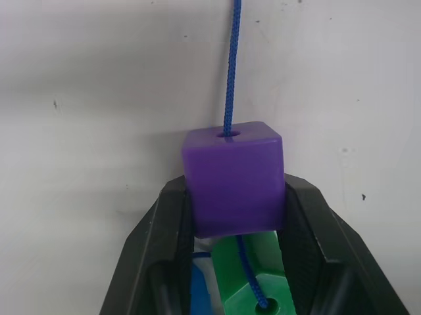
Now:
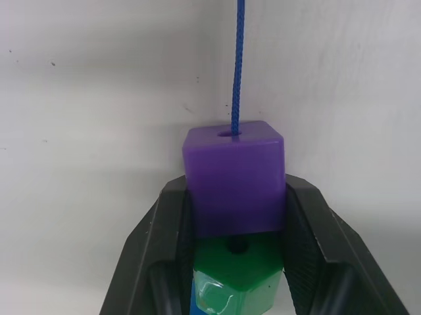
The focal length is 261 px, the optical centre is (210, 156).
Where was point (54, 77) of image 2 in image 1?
out of view
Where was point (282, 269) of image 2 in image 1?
on the gripper
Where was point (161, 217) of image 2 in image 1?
on the gripper
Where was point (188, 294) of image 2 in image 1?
on the gripper
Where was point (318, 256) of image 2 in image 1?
on the gripper
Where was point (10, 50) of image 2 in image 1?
out of view
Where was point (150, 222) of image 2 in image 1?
on the gripper
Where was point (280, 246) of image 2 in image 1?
on the gripper
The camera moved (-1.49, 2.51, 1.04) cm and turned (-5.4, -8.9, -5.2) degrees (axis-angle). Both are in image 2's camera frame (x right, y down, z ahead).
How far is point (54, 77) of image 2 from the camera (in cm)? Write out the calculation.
In image 1: out of view, so can't triangulate
Depth by eye ≈ 9.5 cm
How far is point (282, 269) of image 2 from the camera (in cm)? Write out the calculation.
In image 1: it moves with the camera, so can't triangulate
Depth by eye ≈ 8.2 cm
